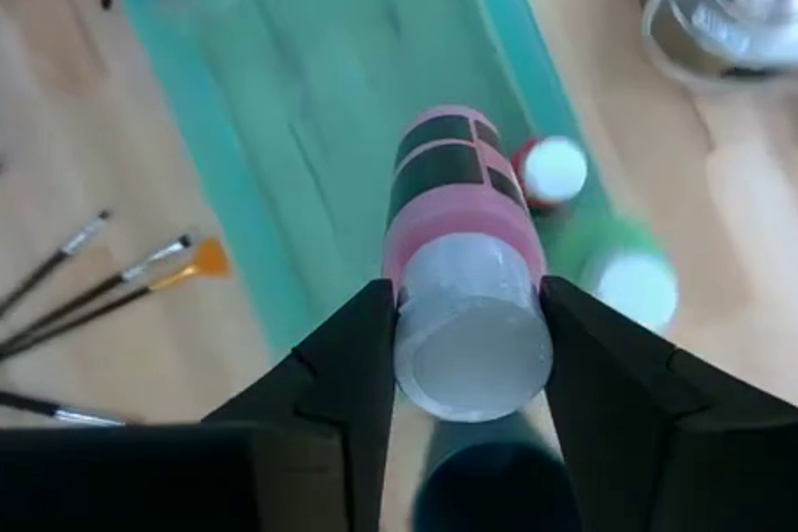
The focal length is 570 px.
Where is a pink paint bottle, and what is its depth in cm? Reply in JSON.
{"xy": [464, 256], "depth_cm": 10.0}
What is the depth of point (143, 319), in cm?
34.9
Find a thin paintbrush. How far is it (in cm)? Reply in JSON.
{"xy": [87, 233], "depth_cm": 34.5}
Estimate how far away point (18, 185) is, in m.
0.347
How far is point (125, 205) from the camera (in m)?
0.347
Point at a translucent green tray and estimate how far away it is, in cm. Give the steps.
Pixel: (330, 14)
Opposite edges: (194, 163), (532, 21)
Size in the image = √((532 − 194)² + (163 − 21)²) = 367 px
Physical size ≈ 22.3 cm
Depth = focal length × physical size / size in the image = 570 × 22.3 / 367 = 34.6 cm
